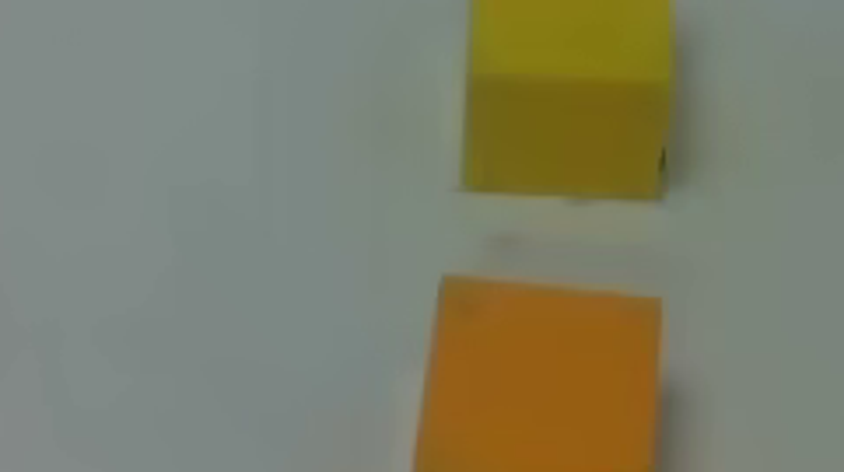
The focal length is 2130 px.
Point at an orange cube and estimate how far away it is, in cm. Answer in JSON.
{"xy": [537, 435], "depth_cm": 36.3}
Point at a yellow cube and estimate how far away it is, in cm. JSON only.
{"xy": [569, 61], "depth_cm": 41.4}
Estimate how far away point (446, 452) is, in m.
0.360
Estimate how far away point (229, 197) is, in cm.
43.8
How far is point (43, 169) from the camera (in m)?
0.440
